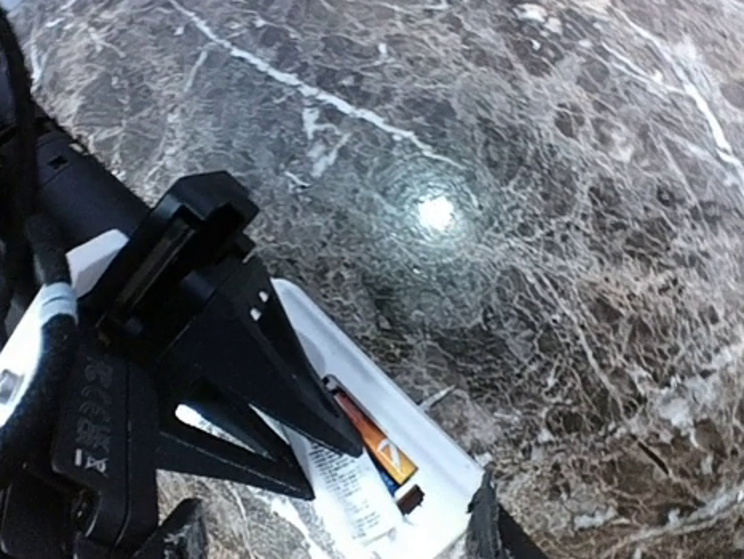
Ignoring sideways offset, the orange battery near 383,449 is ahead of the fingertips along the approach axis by 0.08 metres.
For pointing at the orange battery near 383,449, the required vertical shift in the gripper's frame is down.
